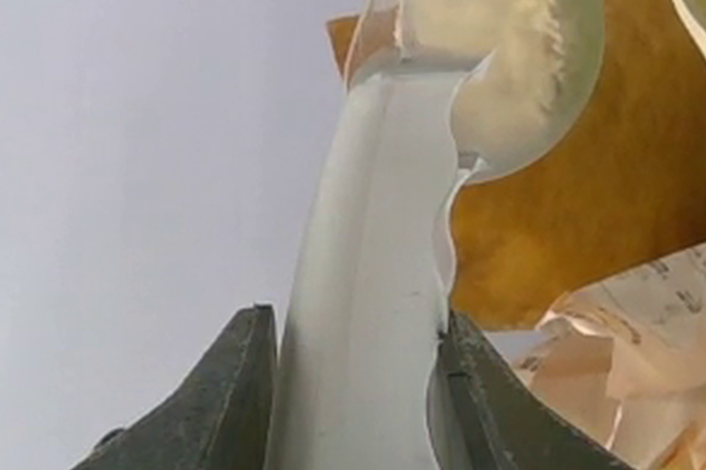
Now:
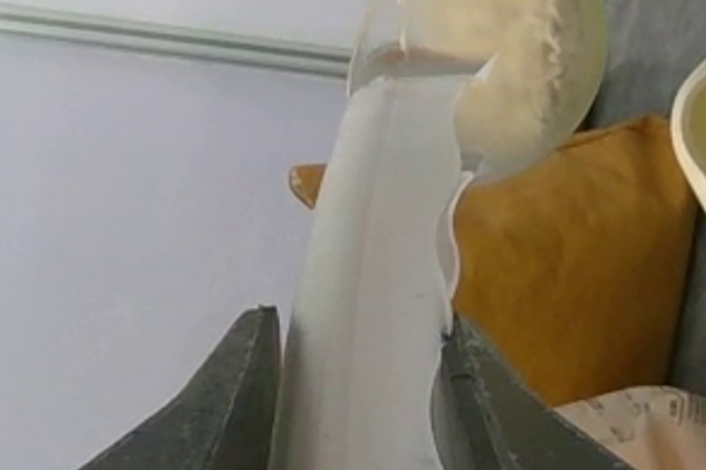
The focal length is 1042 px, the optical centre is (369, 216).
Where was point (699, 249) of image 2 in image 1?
out of view
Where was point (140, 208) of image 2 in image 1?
[225, 59]
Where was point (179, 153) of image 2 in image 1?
out of view
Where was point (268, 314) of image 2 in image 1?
on the gripper
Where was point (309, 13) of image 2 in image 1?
out of view
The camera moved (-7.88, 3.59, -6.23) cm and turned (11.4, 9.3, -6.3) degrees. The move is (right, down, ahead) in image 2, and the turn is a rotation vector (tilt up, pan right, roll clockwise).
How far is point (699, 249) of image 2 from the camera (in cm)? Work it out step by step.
In image 1: out of view, so can't triangulate
Estimated depth ≈ 74.7 cm
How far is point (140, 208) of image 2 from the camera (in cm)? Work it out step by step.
In image 1: (225, 59)
Lens distortion: small
With the camera's turn undone = (225, 59) rotated by (-11.4, -9.3, 6.3) degrees = (57, 241)
Parallax in x = 57 - 140 = -83 px
Pixels from centre = 57 - 369 = -312 px
Depth = (focal length × move right - pixels from centre × move ahead) / parallax = (1042 × (-7.88) - (-312) × (-6.23)) / (-83) = (-8210.96 - 1943.76) / (-83) = -10154.72 / (-83) = 122.3 cm
